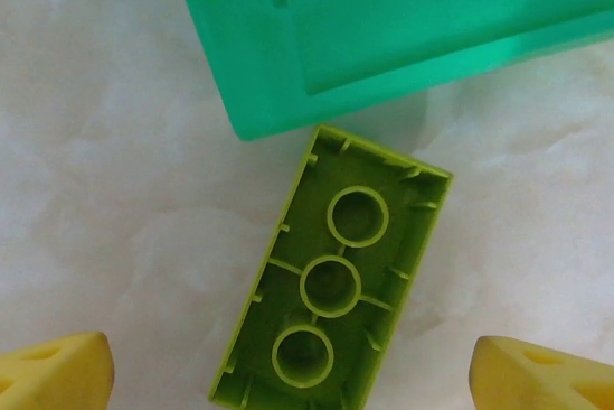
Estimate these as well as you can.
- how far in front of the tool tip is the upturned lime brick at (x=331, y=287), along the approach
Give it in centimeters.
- 1.5 cm more.
